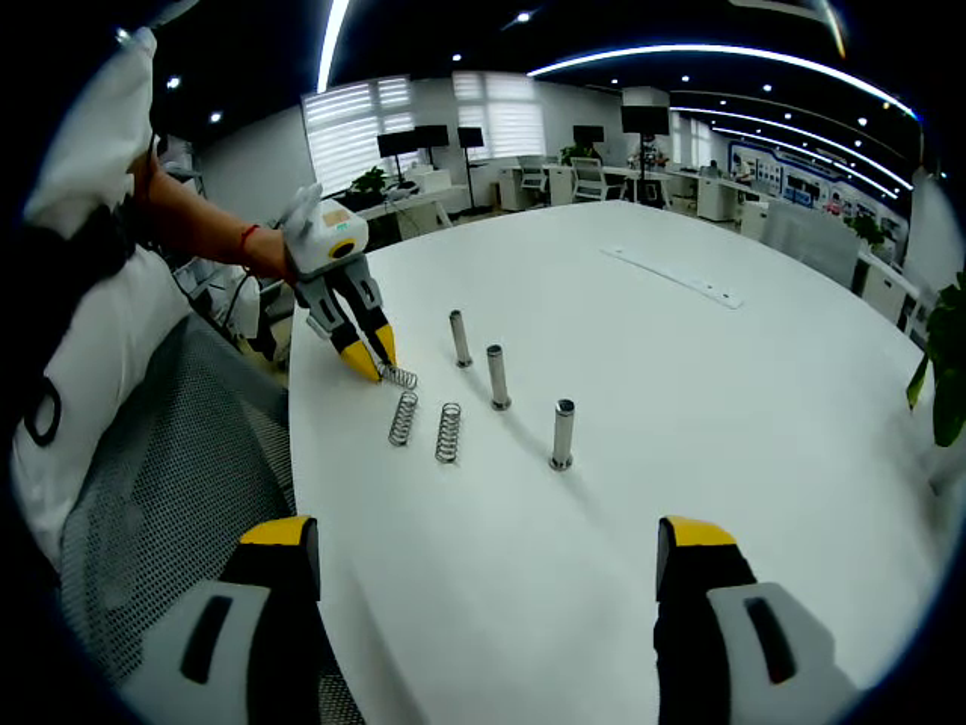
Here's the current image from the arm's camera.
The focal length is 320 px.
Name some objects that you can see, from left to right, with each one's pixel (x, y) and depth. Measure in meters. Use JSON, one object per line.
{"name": "black monitor", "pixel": [391, 144], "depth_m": 3.332}
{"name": "black monitor", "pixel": [427, 136], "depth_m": 3.505}
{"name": "white desk", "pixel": [435, 200], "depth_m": 2.051}
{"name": "silver metal cylinder", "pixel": [456, 320], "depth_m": 0.291}
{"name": "black monitor", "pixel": [468, 136], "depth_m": 3.833}
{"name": "silver metal cylinder", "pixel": [501, 401], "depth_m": 0.266}
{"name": "white office chair", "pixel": [535, 180], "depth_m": 3.860}
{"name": "silver metal cylinder", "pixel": [565, 408], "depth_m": 0.186}
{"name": "black monitor", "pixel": [583, 135], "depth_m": 4.403}
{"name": "white office chair", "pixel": [590, 183], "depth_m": 3.063}
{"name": "white power strip", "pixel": [708, 289], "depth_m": 0.411}

